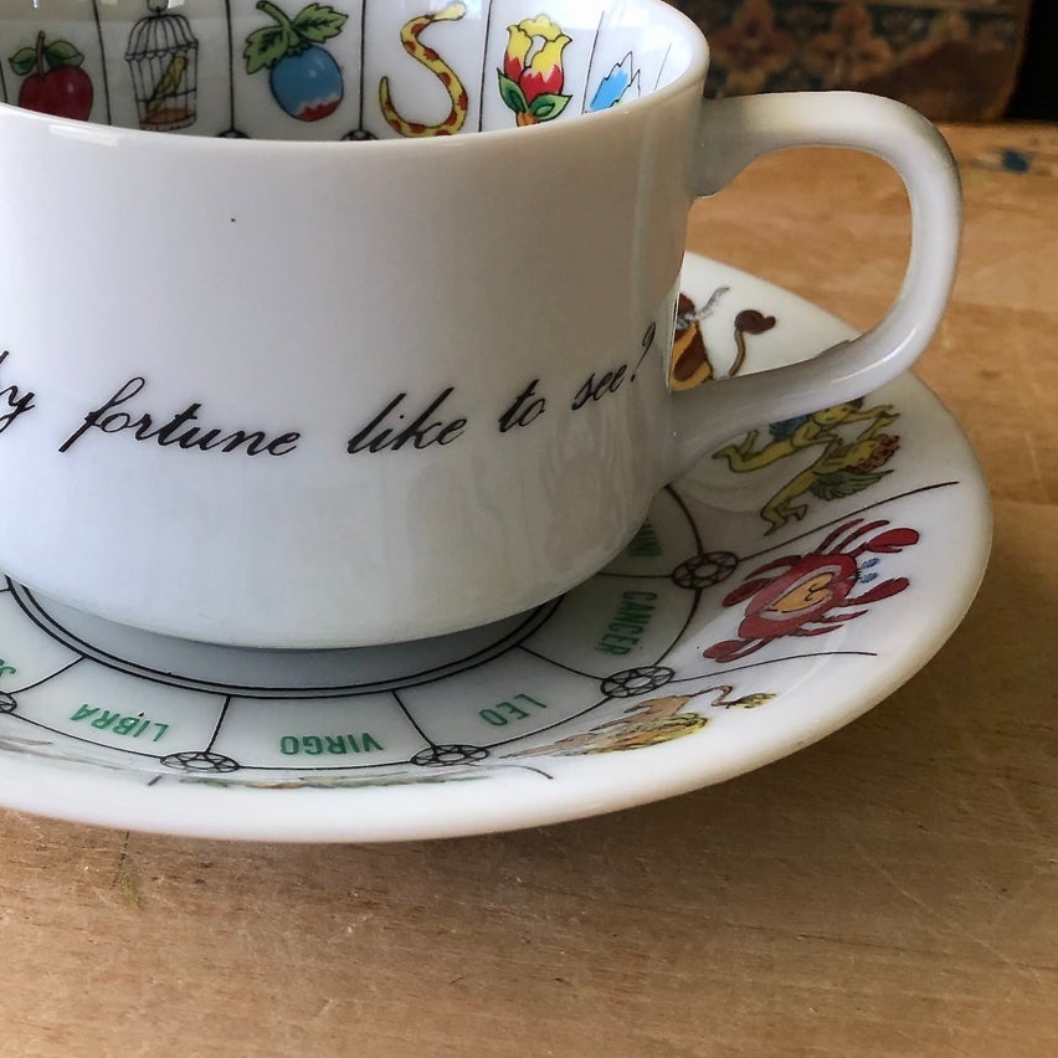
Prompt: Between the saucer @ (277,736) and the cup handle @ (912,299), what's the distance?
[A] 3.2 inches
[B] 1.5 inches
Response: A

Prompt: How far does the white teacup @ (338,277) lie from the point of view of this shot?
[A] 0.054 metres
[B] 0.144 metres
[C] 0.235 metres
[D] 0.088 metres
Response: C

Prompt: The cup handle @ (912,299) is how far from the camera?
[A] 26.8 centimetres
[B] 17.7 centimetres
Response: A

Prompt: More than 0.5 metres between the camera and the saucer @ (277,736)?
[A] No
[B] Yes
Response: A

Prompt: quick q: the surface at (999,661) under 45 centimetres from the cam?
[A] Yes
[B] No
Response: A

